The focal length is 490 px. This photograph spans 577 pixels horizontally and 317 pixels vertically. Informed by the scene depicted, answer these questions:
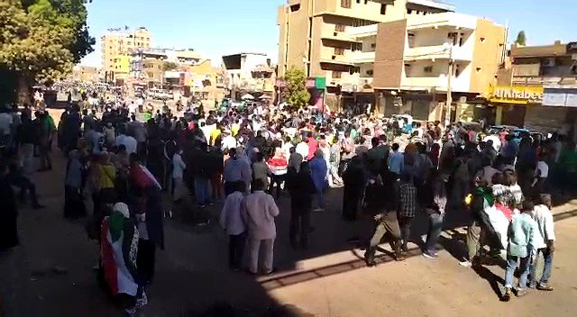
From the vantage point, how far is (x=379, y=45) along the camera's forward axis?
4372 cm

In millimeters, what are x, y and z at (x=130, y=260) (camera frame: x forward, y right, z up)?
(4793, -1551, -1003)

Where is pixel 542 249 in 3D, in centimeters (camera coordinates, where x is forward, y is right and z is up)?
(665, 345, -123)

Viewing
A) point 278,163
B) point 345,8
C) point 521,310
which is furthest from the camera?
point 345,8

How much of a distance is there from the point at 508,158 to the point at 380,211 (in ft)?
24.6

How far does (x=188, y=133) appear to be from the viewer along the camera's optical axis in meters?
13.3

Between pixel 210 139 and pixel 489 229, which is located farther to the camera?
pixel 210 139

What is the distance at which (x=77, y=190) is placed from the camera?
865cm

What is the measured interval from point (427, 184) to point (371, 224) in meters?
1.36

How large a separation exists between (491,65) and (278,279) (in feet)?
123

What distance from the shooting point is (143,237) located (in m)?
5.98

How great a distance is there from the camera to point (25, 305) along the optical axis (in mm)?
5547

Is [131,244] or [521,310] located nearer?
[131,244]

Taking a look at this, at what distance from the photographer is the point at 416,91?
39.8 metres

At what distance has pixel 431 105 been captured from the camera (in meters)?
38.5

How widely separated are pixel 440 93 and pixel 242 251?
111ft

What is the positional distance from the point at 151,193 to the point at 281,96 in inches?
1771

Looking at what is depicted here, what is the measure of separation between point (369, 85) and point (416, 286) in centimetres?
3965

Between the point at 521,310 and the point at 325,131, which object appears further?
the point at 325,131

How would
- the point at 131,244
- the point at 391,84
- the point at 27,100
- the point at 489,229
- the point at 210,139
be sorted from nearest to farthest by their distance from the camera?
the point at 131,244, the point at 489,229, the point at 210,139, the point at 27,100, the point at 391,84

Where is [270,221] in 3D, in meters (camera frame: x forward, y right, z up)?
(6.57, -0.25, -0.84)

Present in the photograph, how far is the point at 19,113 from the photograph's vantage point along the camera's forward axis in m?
16.8

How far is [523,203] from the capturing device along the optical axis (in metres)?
6.56
